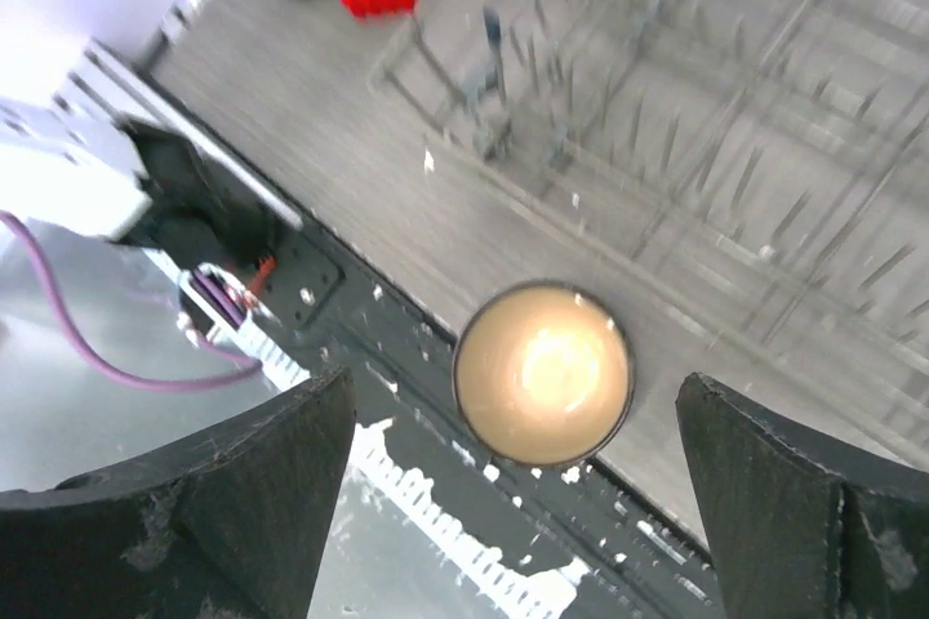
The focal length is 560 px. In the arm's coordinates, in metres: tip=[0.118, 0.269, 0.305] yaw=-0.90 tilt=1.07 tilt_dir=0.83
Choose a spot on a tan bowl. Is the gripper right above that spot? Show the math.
Tan bowl: at (542, 360)
Spot straight below the gripper: (611, 401)
Gap right in the image ≈ -0.050 m
Gap up in the image ≈ 0.029 m
Image right, in the arm's axes = (cos(yaw), sin(yaw)) = (cos(-0.90), sin(-0.90)) = (0.622, -0.783)
Image up, in the arm's axes = (-sin(yaw), cos(yaw)) = (0.783, 0.622)
Move = gap right · image right + gap up · image up = -0.050 · (0.622, -0.783) + 0.029 · (0.783, 0.622) = (-0.008, 0.057) m
Target = tip + move = (0.118, 0.269) + (-0.008, 0.057) = (0.110, 0.326) m
Distance to move = √((-0.008)² + 0.057²) = 0.058 m
Lined up (within 0.02 m)? 0.058 ≥ 0.02, so no
